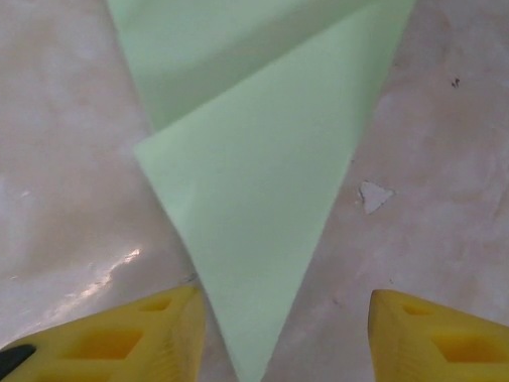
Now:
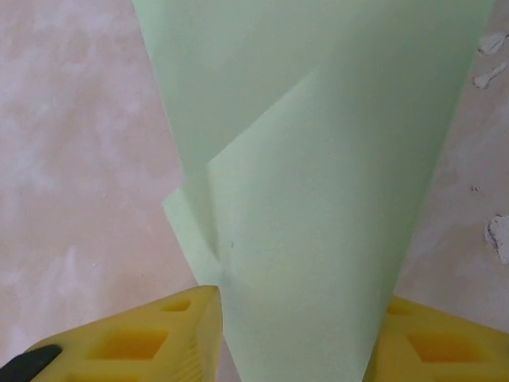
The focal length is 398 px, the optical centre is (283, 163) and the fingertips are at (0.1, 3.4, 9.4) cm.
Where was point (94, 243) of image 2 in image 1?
[28, 173]
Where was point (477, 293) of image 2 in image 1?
[349, 232]
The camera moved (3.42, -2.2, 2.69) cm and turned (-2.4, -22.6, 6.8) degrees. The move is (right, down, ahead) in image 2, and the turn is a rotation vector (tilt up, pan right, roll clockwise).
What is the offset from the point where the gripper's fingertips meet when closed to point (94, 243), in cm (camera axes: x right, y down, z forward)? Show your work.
Match in image 1: (28, 173)
Lens distortion: small
Corrected for the turn = (28, 173) rotated by (2.4, 22.6, -6.8) degrees = (214, 173)
Parallax in x = 214 - 94 = 120 px
Pixels from centre = 214 - 283 = -69 px
Depth = (focal length · move right - pixels from centre · move ahead) / parallax = (398 · 3.42 - (-69) · 2.69) / 120 = (1361.16 - (-185.61)) / 120 = 1546.77 / 120 = 12.9 cm
Right of the camera = (x - centre x) · depth / focal length = (94 - 283) · 12.9 / 398 = -6.1 cm
Down from the camera = (y - centre y) · depth / focal length = (243 - 163) · 12.9 / 398 = 2.6 cm
Offset = (right, down, depth) - fingertips = (-6.1, 2.6, 12.9) - (0.1, 3.4, 9.4) = (-6.2, -0.8, 3.5) cm
Is that point where the fingertips would close? no
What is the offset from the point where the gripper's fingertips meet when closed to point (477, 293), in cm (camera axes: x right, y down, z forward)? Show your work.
Match in image 1: (349, 232)
Lens distortion: small
Corrected for the turn = (349, 232) rotated by (2.4, 22.6, -6.8) degrees = (539, 205)
Parallax in y = 205 - 293 = -88 px
Pixels from centre = 205 - 163 = 42 px
Depth = (focal length · move down - pixels from centre · move ahead) / parallax = (398 · (-2.2) - 42 · 2.69) / (-88) = (-875.6 - 112.98) / (-88) = -988.58 / (-88) = 11.2 cm
Right of the camera = (x - centre x) · depth / focal length = (477 - 283) · 11.2 / 398 = 5.5 cm
Down from the camera = (y - centre y) · depth / focal length = (293 - 163) · 11.2 / 398 = 3.7 cm
Offset = (right, down, depth) - fingertips = (5.5, 3.7, 11.2) - (0.1, 3.4, 9.4) = (5.4, 0.3, 1.8) cm
Is that point where the fingertips would close? no
